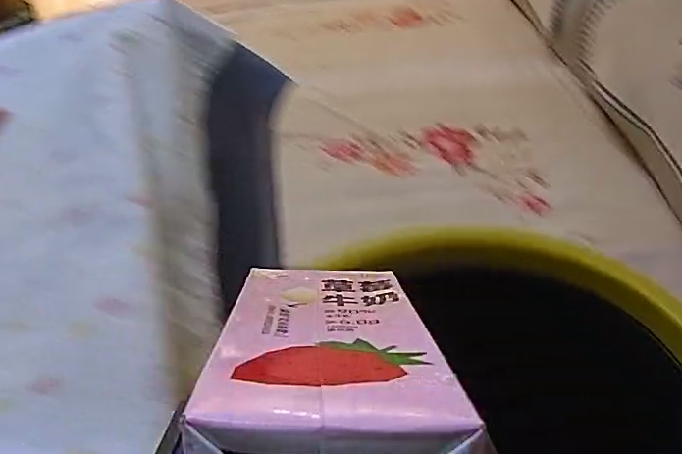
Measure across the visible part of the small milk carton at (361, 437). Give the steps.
True span ≈ 4.7 cm
Edge pixels: (183, 437), (483, 437)
Apparent span = 483 - 183 = 300 px
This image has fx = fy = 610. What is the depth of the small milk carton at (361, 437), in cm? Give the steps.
Depth = focal length * true span / apparent span = 610 * 4.7 / 300 = 9.6 cm
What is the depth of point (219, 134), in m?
0.468
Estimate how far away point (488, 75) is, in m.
1.362
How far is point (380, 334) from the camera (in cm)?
12.3
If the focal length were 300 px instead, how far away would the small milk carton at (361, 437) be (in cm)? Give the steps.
Depth = focal length * true span / apparent span = 300 * 4.7 / 300 = 4.7 cm
